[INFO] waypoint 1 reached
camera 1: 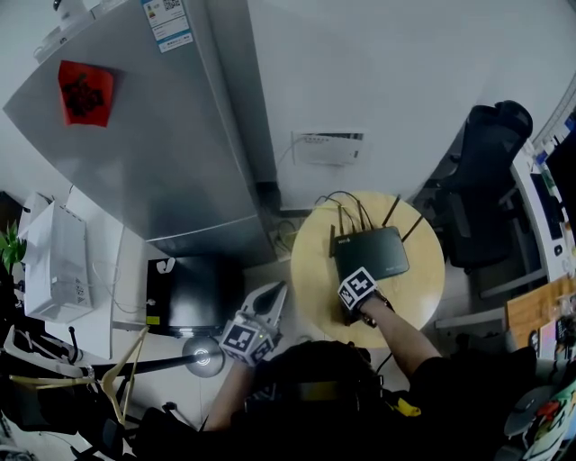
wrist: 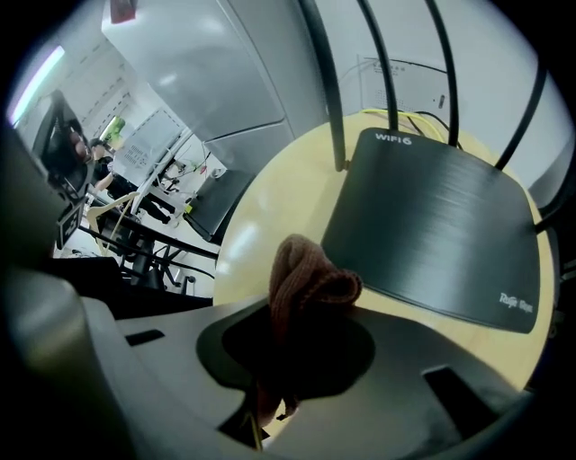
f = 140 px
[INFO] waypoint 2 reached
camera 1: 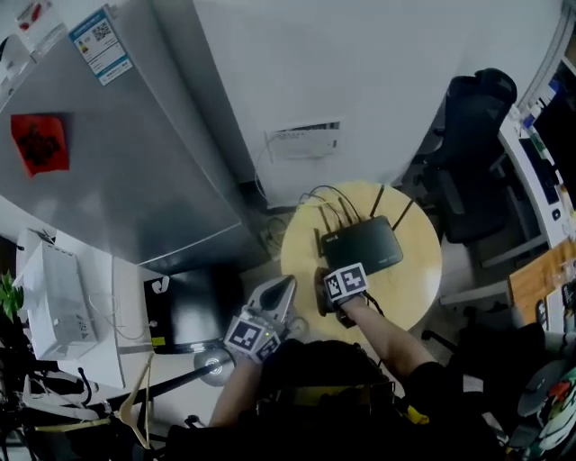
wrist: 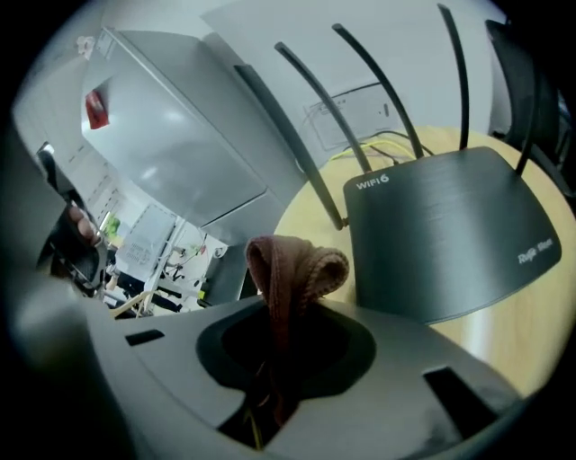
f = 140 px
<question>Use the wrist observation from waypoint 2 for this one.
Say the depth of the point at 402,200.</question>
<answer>Its depth is about 115 millimeters.</answer>
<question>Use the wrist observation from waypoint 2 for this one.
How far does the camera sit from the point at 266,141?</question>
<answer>It's 587 millimeters away.</answer>
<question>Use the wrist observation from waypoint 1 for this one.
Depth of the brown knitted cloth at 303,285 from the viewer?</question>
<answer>Maybe 80 millimeters.</answer>
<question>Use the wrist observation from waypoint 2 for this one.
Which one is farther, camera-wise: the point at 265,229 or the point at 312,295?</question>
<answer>It's the point at 265,229.</answer>
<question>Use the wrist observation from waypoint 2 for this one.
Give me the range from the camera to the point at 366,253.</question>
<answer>The camera is 111 millimeters from the point at 366,253.</answer>
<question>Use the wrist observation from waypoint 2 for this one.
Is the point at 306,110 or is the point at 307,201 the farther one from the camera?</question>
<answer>The point at 306,110 is further away.</answer>
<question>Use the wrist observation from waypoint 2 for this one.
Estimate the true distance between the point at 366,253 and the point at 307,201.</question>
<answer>Close to 176 millimeters.</answer>
